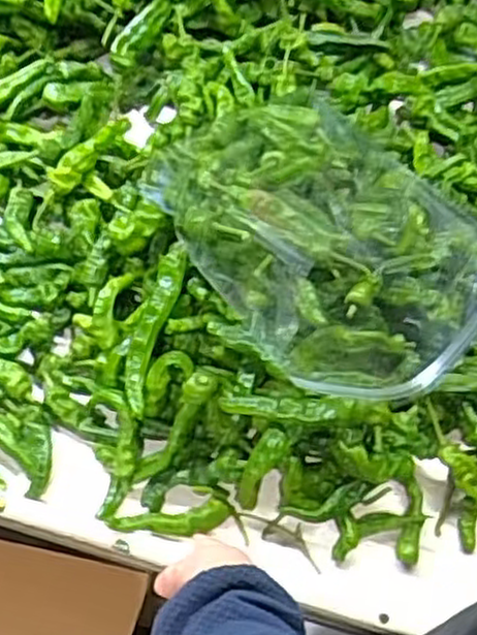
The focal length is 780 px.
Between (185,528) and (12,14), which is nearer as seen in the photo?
(185,528)

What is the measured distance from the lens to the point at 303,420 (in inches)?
26.21

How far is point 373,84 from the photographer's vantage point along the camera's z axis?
36.60 inches

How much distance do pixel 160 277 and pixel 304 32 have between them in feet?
1.29

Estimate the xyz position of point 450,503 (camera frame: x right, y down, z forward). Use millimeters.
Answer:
(195, 171, 698)

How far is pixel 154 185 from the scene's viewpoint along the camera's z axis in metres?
0.87

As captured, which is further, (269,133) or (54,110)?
(54,110)

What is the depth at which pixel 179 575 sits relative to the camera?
66.3 cm

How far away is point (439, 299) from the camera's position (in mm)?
690

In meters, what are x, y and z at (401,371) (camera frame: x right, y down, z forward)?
(0.143, 0.048, 0.681)

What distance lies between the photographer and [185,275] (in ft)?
2.42

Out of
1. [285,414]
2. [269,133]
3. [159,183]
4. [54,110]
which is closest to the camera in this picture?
[285,414]

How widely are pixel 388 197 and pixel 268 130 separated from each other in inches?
5.44

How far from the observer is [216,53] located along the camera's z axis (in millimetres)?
986

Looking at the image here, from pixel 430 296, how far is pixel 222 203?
20.2cm

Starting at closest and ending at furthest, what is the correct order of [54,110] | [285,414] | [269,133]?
1. [285,414]
2. [269,133]
3. [54,110]

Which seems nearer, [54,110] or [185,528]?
[185,528]

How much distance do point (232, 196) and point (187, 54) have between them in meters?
0.35

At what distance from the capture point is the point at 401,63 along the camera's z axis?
3.291 ft

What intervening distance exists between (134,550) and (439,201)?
0.46 m

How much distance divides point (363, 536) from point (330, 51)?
0.59m

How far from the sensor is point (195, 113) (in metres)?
0.91

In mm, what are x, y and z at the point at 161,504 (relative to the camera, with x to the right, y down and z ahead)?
(-71, 174, 722)
